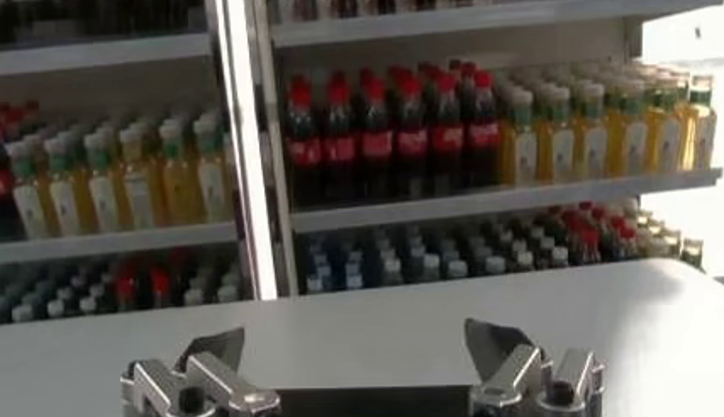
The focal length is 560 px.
What depth would a depth sensor at the camera report for pixel (304, 280)?
a: 266cm b: 124cm
b
Could you estimate how far pixel (699, 300) is from the camera?
a: 114cm b: 52cm
b
Which is the more faraway one, pixel (651, 141) or pixel (450, 314)?
a: pixel (651, 141) b: pixel (450, 314)
a
depth of pixel (83, 146)
a: 40cm b: 66cm c: 111cm d: 24cm
c
Tell me the distance between pixel (83, 146) and pixel (450, 182).
a: 38cm b: 75cm
b
Camera-to-pixel (623, 46) range?
a: 27cm b: 147cm c: 48cm d: 84cm
b
Based on this photo, what's the distance between pixel (699, 300) and pixel (623, 46)?
a: 431cm b: 113cm c: 221cm
b
